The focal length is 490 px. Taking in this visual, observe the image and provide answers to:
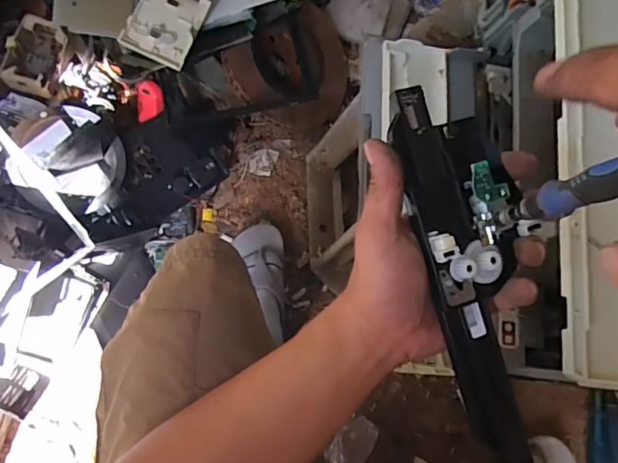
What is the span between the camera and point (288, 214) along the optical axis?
904 millimetres

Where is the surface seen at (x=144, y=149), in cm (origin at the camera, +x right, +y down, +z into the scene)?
(-27.7, -13.7, 81.5)

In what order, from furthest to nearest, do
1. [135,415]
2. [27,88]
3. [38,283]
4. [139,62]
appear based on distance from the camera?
[27,88]
[139,62]
[38,283]
[135,415]

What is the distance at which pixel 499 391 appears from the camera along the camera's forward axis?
0.297m

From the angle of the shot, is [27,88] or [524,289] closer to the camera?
[524,289]

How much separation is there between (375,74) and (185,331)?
1.141 ft

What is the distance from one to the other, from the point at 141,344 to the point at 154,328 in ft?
0.044

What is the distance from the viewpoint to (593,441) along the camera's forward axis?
2.664 ft

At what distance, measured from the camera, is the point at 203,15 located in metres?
0.686

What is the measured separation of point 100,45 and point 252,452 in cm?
76.4

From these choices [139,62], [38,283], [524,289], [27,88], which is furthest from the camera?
[27,88]

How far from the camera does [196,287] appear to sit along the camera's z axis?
1.134 ft

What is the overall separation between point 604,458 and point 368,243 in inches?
29.58

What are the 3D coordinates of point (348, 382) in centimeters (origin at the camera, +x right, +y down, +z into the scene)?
(2.3, 8.9, 29.4)

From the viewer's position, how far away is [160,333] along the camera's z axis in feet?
1.079

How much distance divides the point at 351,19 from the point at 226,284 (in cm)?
78.2

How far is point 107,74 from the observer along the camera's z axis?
32.63 inches

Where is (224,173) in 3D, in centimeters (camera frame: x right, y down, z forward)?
(-14.7, -10.2, 85.1)

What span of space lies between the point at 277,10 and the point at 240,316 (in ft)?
1.972

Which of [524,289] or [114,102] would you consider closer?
[524,289]

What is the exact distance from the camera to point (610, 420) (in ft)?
2.674

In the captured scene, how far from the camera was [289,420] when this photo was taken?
0.928 ft

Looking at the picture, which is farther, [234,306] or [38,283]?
[38,283]
